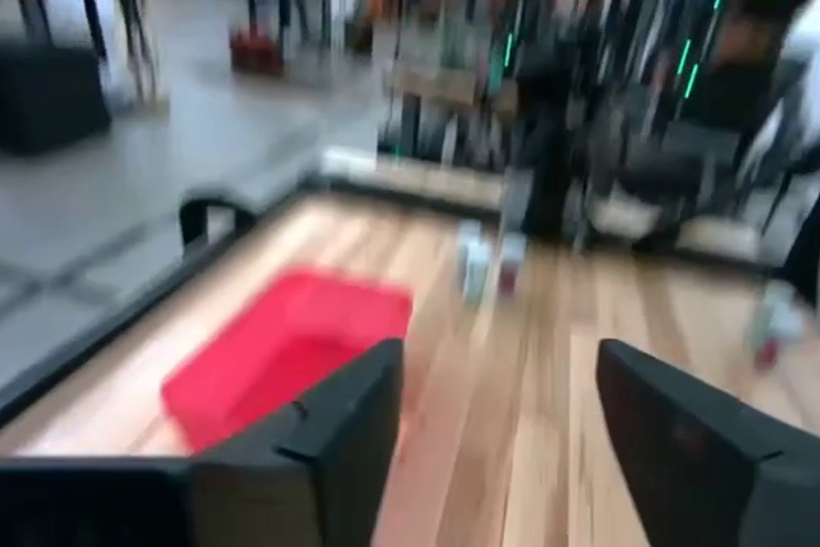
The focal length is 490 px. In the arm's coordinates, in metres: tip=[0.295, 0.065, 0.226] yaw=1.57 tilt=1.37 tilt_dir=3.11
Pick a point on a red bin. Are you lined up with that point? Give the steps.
Red bin: at (281, 354)
Spot straight below the gripper: below the image
Offset right in the image ~ -0.158 m
Offset up in the image ~ 0.276 m
Image right, in the arm's axes = (cos(yaw), sin(yaw)) = (cos(1.57), sin(1.57)) = (0.001, 1.000)
Image up, in the arm's axes = (-sin(yaw), cos(yaw)) = (-1.000, 0.001)
Move = offset right * image right + offset up * image up = -0.158 * (0.001, 1.000) + 0.276 * (-1.000, 0.001) = (-0.276, -0.158) m
Target = tip + move = (0.295, 0.065) + (-0.276, -0.158) = (0.019, -0.093) m
Length of the move = sqrt((-0.276)**2 + (-0.158)**2) = 0.318 m
Lined up (within 0.02 m)? 0.318 >= 0.02, so no
